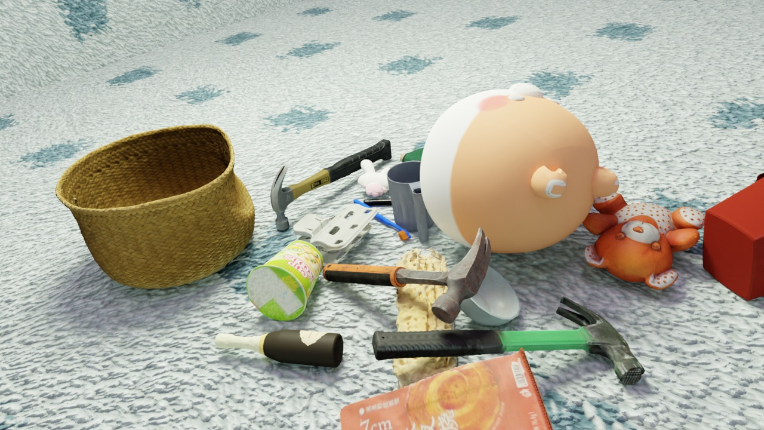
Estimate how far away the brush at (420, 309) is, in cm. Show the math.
Edge pixels: (413, 248), (426, 377)
Physical span across the view ≈ 18.0 cm
Span in the image = √((426 - 413)² + (377 - 248)²) = 130 px
Focal length ≈ 550 px
Depth = focal length × physical span / span in the image = 550 × 18.0 / 130 = 76.2 cm
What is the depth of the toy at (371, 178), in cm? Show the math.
Edge pixels: (371, 161), (371, 196)
Physical span across the view ≈ 7.3 cm
Span in the image = 196 - 161 = 35 px
Depth = focal length × physical span / span in the image = 550 × 7.3 / 35 = 114.7 cm
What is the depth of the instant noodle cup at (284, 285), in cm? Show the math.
Edge pixels: (253, 304), (322, 256)
Physical span across the view ≈ 13.1 cm
Span in the image = √((322 - 253)² + (304 - 256)²) = 84 px
Depth = focal length × physical span / span in the image = 550 × 13.1 / 84 = 85.8 cm
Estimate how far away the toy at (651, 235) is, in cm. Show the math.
Edge pixels: (587, 215), (694, 245)
Physical span across the view ≈ 16.7 cm
Span in the image = √((694 - 587)² + (245 - 215)²) = 111 px
Depth = focal length × physical span / span in the image = 550 × 16.7 / 111 = 82.7 cm
